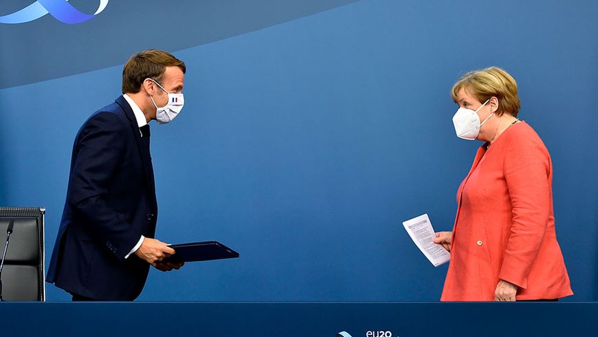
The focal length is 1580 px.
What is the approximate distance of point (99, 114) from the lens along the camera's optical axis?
539cm

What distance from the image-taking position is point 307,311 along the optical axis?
3.10 metres

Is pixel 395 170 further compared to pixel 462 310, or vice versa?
pixel 395 170

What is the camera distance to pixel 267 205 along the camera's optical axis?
8.12m

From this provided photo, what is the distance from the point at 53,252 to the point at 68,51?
2939mm

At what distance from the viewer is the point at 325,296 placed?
808cm

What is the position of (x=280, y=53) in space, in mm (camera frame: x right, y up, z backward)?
(-98, 597, -8231)

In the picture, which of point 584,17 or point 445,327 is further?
point 584,17

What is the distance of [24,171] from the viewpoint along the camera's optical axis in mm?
8032

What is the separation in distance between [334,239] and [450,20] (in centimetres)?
131

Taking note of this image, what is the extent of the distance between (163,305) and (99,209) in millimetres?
2105

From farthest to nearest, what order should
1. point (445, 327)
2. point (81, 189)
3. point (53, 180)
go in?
point (53, 180)
point (81, 189)
point (445, 327)

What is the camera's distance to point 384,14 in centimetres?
829

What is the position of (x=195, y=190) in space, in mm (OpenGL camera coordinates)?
(-530, -114, -8105)

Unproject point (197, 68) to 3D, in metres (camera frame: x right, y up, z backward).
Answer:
(-0.53, 0.52, -8.18)

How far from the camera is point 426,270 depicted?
8.11 metres

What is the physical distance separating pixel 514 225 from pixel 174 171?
132 inches

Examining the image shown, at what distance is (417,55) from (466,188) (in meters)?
2.93

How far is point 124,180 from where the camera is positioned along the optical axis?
5.41 m

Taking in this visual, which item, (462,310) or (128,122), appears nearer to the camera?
(462,310)

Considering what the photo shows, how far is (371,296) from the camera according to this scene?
26.5 feet

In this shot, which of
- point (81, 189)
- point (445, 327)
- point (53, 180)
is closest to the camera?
point (445, 327)

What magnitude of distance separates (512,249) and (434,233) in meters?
1.03
